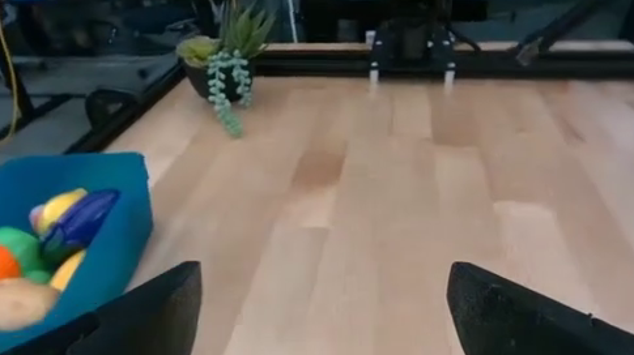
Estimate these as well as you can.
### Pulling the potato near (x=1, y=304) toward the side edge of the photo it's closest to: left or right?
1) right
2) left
2

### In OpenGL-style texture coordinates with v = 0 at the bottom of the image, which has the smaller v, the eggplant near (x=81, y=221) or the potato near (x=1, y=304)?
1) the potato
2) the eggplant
1

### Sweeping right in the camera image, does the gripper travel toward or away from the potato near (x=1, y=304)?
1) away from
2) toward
1

